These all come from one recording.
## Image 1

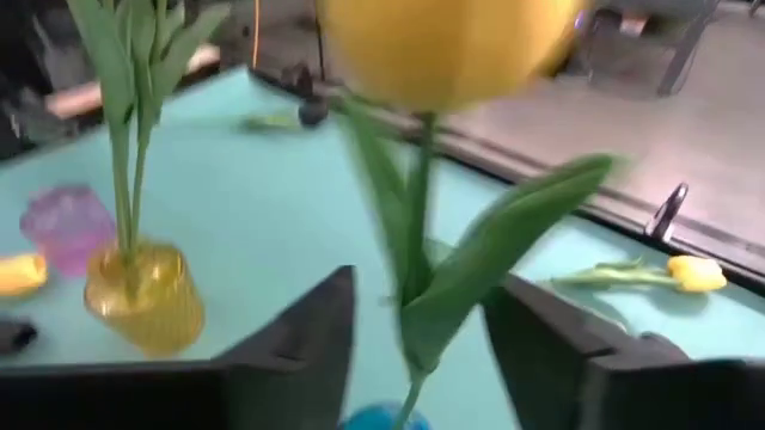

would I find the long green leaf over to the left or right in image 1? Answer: Right
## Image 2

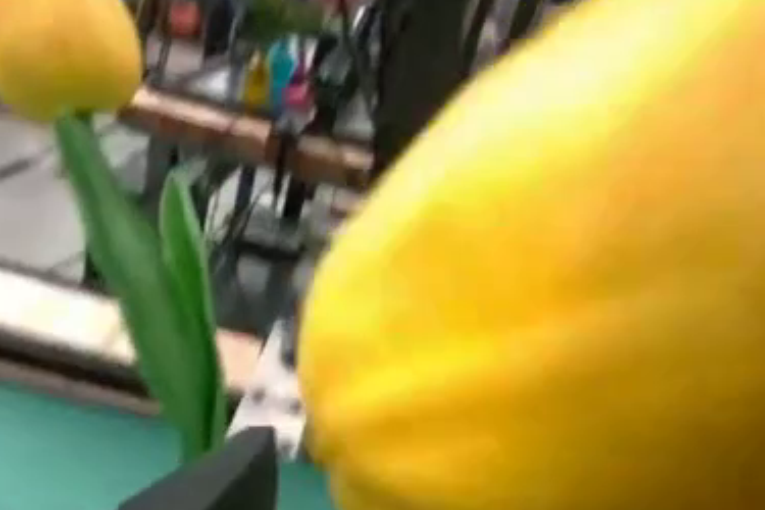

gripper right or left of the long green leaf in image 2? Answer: Right
